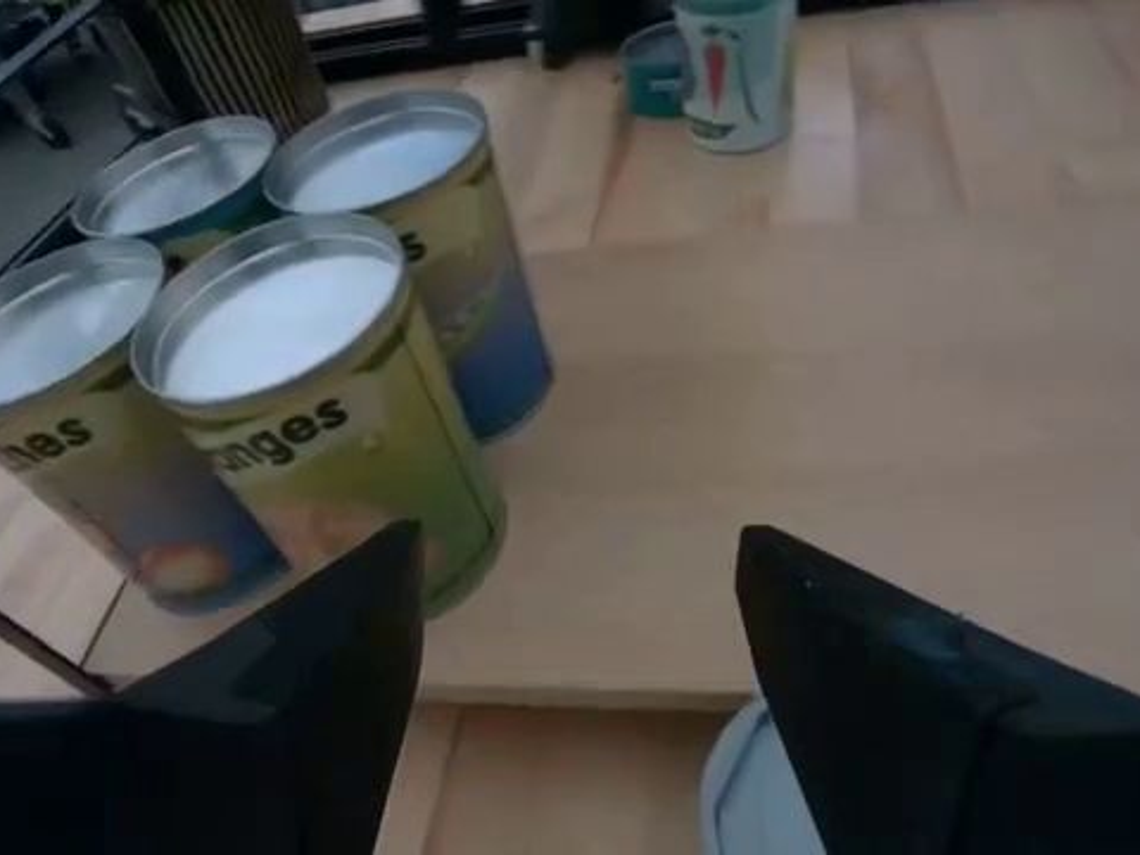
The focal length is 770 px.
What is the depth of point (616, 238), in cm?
42.0
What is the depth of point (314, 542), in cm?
20.6
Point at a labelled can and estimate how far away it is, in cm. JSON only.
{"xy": [24, 371], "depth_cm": 19.0}
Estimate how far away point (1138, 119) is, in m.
0.391
